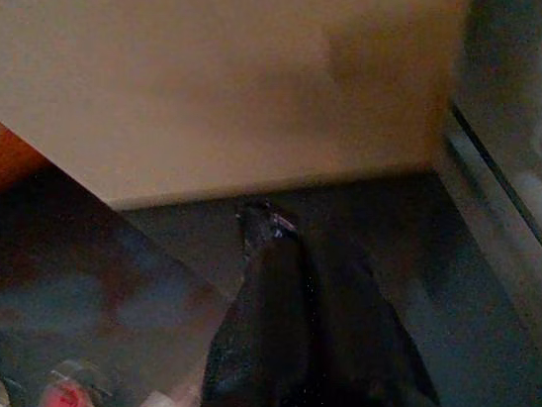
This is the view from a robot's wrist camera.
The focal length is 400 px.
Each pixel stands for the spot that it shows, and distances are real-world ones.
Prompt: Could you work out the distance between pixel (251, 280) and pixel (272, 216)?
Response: 0.041 metres

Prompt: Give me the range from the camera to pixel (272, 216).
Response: 0.109 metres

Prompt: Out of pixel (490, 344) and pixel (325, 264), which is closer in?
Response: Pixel (325, 264)

